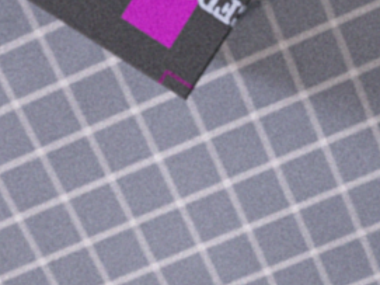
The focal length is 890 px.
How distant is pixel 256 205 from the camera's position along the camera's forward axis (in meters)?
0.315

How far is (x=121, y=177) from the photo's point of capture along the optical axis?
314mm

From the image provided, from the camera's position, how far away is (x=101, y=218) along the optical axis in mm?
318

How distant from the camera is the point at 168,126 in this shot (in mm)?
309

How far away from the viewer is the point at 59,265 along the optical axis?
1.059 ft

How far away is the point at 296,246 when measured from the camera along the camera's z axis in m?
0.318

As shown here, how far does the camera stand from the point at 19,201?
1.041 feet
